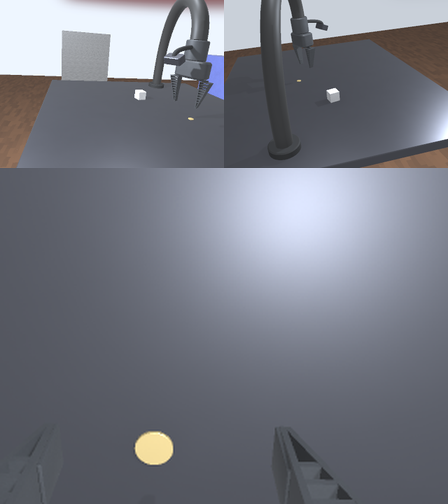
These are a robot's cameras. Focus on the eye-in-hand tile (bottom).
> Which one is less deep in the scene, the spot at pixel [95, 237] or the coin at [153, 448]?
The spot at pixel [95, 237]
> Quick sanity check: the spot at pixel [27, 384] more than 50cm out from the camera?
No
